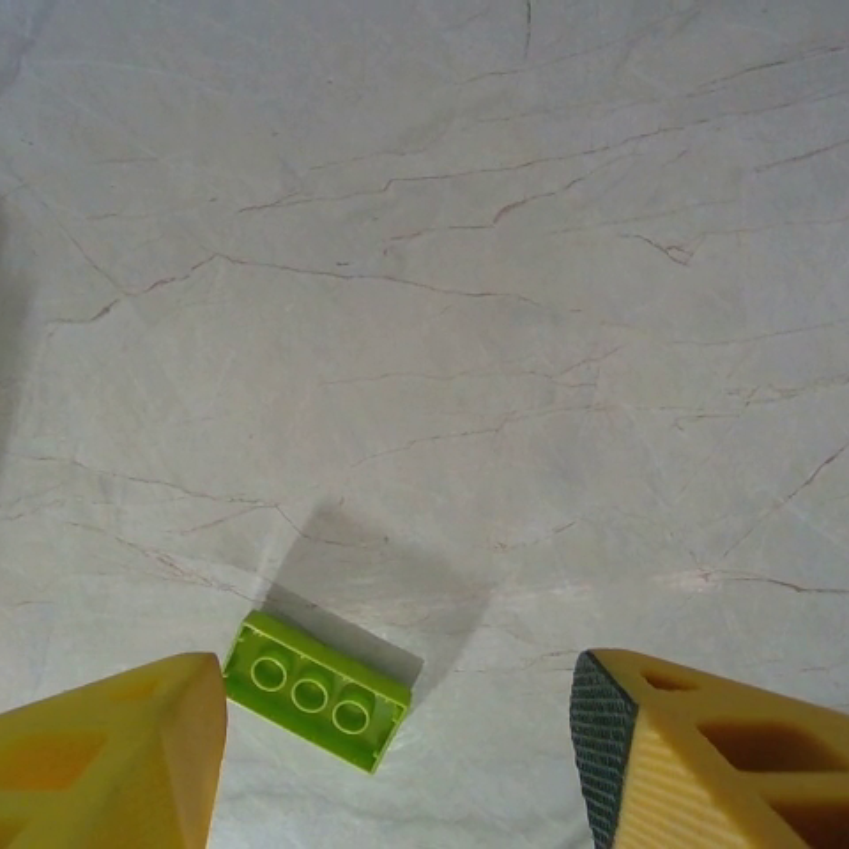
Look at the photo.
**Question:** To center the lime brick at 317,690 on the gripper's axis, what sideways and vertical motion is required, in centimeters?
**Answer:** left by 2.7, down by 12.0

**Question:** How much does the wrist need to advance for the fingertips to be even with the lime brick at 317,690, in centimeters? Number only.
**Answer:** 11.1

